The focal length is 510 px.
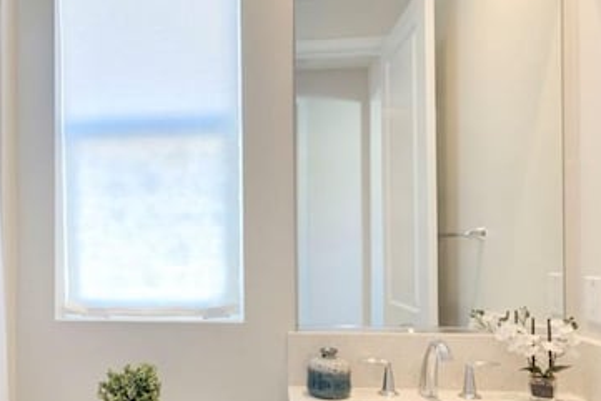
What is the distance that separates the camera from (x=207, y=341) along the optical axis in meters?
1.46

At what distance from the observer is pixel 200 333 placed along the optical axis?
1.46 m

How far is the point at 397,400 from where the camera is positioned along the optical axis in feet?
4.41

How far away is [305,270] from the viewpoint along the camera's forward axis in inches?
59.5

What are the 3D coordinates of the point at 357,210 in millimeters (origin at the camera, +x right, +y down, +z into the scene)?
(156, 35, 1556)

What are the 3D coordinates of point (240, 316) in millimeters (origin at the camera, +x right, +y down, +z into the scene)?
(-186, 356, 1511)

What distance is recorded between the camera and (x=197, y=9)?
1599 mm

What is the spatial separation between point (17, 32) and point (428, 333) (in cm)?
154

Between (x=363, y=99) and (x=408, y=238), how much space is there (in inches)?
17.0

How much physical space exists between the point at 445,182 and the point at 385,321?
0.44 meters

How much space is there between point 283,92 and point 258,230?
1.36 ft

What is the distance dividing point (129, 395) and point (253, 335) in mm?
405

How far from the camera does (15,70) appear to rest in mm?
1502

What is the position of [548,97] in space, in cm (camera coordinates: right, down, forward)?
(67, -28, 160)

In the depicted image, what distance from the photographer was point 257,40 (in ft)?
5.13

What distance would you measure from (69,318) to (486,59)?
4.77ft

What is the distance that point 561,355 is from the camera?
1.46 metres

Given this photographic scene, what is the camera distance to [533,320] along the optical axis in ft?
4.96
